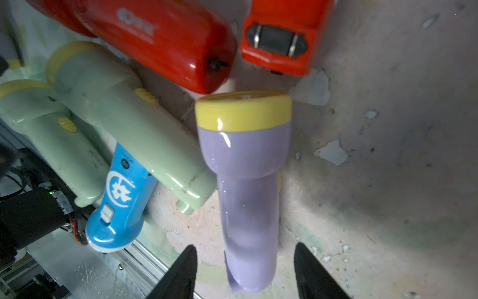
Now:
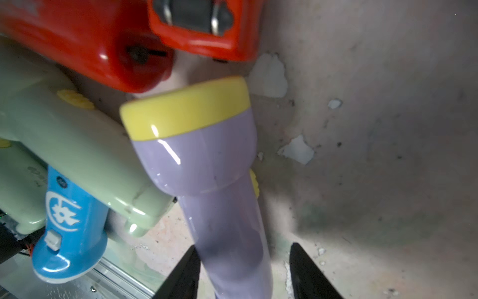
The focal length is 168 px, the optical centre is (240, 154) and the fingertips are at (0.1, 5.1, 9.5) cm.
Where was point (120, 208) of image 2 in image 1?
[177, 188]
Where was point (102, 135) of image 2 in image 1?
[167, 127]
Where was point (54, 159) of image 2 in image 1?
[128, 141]
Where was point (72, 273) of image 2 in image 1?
[114, 245]
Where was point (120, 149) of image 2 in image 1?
[179, 140]
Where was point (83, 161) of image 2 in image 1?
[152, 146]
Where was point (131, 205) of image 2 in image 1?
[187, 186]
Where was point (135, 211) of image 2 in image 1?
[188, 192]
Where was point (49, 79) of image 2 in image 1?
[130, 79]
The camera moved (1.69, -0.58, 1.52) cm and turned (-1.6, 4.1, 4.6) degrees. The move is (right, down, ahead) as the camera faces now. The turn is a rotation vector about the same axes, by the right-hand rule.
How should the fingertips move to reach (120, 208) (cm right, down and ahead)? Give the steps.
Same point in image 1: (177, 188)
Lens distortion: small
With the camera's turn undone = (177, 188) rotated by (1.6, -4.1, -4.6) degrees = (166, 190)
Shift in x = 166 - 120 = 46 px
Pixels from centre = 166 - 240 = -74 px
Depth = (focal length * move right - pixels from centre * move ahead) / shift = (168 * 1.69 - (-74) * 1.52) / 46 = (283.92 - (-112.48)) / 46 = 396.4 / 46 = 8.6 cm
Right of the camera: about -6.2 cm
Down from the camera: about 2.6 cm
Offset = (right, down, depth) - fingertips = (-6.2, 2.6, 8.6) - (0.1, 5.1, 9.5) = (-6.3, -2.5, -0.9) cm
If I closed now, would that point be between the fingertips? no
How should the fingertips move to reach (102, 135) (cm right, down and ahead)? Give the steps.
Same point in image 1: (167, 127)
Lens distortion: small
With the camera's turn undone = (167, 127) rotated by (1.6, -4.1, -4.6) degrees = (150, 128)
Shift in x = 150 - 102 = 48 px
Pixels from centre = 150 - 240 = -90 px
Depth = (focal length * move right - pixels from centre * move ahead) / shift = (168 * 1.69 - (-90) * 1.52) / 48 = (283.92 - (-136.8)) / 48 = 420.72 / 48 = 8.8 cm
Right of the camera = (x - centre x) * depth / focal length = (102 - 240) * 8.8 / 168 = -7.2 cm
Down from the camera = (y - centre y) * depth / focal length = (135 - 154) * 8.8 / 168 = -1.0 cm
Offset = (right, down, depth) - fingertips = (-7.2, -1.0, 8.8) - (0.1, 5.1, 9.5) = (-7.3, -6.1, -0.7) cm
If I closed now, would that point be between the fingertips? no
